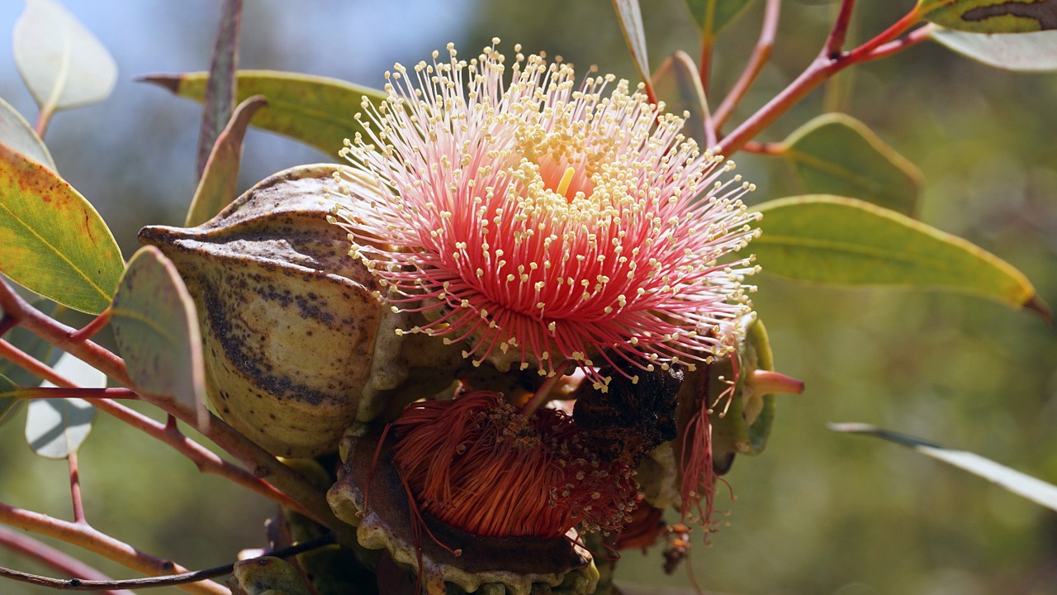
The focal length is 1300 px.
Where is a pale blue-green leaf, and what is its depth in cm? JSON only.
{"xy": [63, 413], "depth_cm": 27.0}
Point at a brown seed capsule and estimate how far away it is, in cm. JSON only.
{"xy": [291, 316], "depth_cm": 21.5}
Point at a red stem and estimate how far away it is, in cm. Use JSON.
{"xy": [811, 83], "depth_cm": 27.7}
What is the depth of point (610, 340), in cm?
22.8
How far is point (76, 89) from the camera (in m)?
0.294
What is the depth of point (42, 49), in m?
0.298
